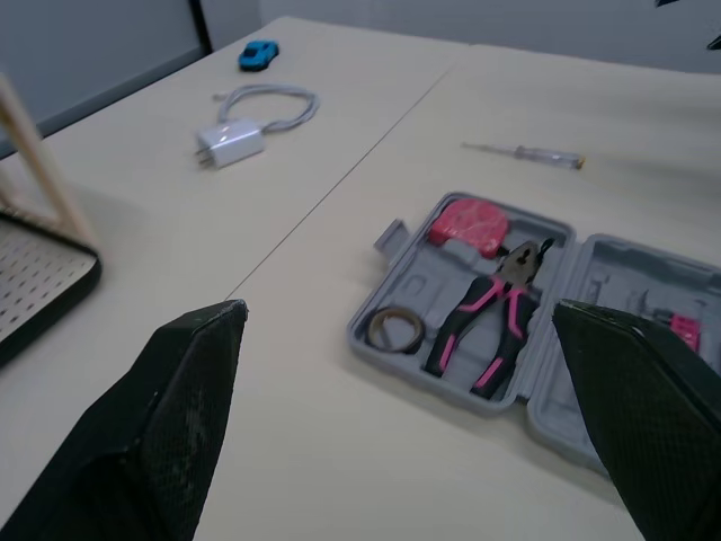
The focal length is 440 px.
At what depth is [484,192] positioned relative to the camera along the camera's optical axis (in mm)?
444

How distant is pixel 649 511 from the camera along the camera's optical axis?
70 mm

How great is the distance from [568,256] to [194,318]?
343 mm

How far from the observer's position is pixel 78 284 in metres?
0.342

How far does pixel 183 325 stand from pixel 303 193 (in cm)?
38.6

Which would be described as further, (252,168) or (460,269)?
(252,168)

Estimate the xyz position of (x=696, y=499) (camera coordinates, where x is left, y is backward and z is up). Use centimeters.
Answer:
(-4.7, -6.1, -3.2)

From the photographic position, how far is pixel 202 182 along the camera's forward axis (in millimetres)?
474

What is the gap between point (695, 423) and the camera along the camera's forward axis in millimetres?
61

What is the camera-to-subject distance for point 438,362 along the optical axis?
0.295 metres

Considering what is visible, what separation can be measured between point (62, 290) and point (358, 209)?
0.254 meters

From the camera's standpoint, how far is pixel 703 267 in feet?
1.114

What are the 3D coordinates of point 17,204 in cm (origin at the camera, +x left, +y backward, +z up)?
(32.0, -41.0, 6.0)

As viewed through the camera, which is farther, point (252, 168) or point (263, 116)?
point (263, 116)

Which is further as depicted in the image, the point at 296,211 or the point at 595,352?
the point at 296,211

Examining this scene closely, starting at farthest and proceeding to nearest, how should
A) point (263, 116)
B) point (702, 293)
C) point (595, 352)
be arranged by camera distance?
point (263, 116) > point (702, 293) > point (595, 352)

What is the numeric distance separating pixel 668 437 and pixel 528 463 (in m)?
0.216

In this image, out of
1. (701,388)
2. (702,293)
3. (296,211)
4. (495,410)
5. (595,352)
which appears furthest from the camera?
(296,211)

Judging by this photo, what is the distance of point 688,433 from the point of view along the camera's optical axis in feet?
0.203

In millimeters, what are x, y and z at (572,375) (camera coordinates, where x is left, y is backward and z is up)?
(-44, -92, -22)

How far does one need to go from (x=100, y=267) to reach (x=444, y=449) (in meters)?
0.301

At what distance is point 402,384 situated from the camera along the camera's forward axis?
29.6 centimetres

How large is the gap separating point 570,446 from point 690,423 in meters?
0.220
